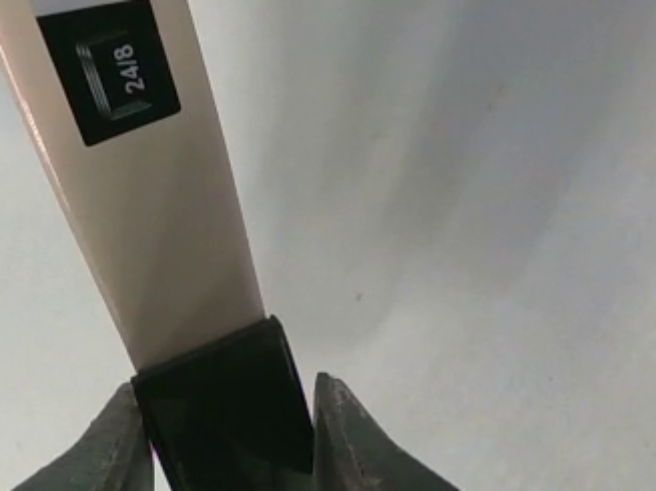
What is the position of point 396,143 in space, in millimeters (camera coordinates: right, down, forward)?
(16, -25, 195)

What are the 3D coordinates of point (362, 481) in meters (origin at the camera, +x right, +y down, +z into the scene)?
(0.004, 0.027, 0.091)

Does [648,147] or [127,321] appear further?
[648,147]

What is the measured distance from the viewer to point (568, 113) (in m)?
0.181

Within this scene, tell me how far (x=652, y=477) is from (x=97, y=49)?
157 mm

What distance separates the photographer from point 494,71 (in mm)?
185

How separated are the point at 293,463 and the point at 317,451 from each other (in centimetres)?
3.5

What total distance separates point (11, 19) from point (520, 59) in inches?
4.71

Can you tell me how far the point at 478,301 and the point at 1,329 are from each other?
0.159m

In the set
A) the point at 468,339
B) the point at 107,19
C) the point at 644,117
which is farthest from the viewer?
the point at 468,339

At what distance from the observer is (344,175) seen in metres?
0.202

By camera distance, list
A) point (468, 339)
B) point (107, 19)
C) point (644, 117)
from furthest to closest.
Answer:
point (468, 339) > point (644, 117) > point (107, 19)

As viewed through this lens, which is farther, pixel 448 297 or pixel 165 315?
pixel 448 297

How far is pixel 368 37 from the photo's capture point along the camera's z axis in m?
0.194

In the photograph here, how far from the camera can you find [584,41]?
0.177 m

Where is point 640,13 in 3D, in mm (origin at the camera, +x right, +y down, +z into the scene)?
(64, -48, 173)

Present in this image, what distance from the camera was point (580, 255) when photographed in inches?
7.26

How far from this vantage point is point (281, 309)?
214mm

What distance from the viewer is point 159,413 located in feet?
0.396

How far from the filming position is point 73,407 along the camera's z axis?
0.249 m

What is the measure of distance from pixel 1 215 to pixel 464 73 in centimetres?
15.2

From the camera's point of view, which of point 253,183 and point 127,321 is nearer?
point 127,321

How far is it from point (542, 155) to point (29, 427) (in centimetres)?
18.7
